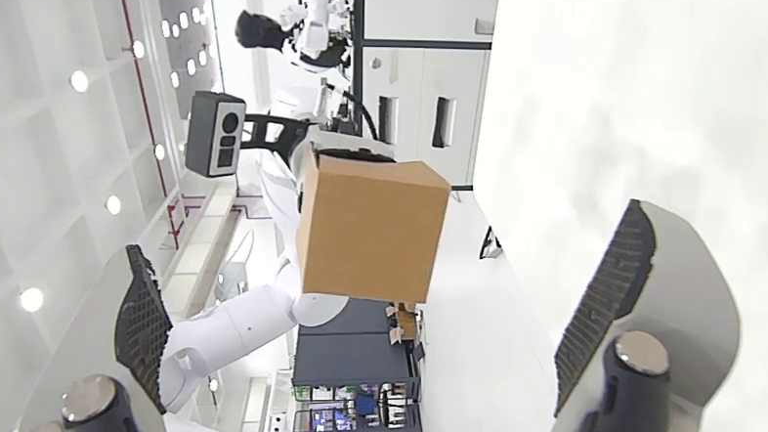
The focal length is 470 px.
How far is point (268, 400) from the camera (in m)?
5.769
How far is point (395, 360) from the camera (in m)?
4.961
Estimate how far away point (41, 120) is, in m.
4.785
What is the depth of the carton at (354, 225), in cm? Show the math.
Actual size ≈ 8.7 cm
Edge pixels: (300, 219), (440, 236)
Size in pixels = √((440 - 300)² + (236 - 219)²) = 141 px
Distance from the camera = focal length × actual size / size in pixels = 470 × 8.7 / 141 = 29.0 cm
